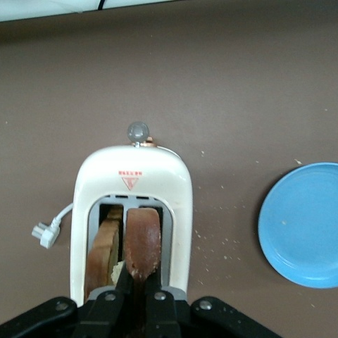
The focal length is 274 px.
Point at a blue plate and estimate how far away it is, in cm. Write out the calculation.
Position in the image: (322, 225)
Edges: (320, 163), (320, 288)
Apparent size = 288 - 163 = 125 px
Actual size: about 19.8 cm
Distance = focal length * actual size / apparent size = 274 * 19.8 / 125 = 43.4 cm
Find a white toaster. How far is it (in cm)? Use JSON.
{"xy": [132, 184], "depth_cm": 28.0}
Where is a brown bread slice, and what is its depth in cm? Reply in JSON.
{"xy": [143, 239], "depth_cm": 14.6}
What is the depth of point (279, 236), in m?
0.44
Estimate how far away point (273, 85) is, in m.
0.43
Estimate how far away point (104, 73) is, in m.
0.43
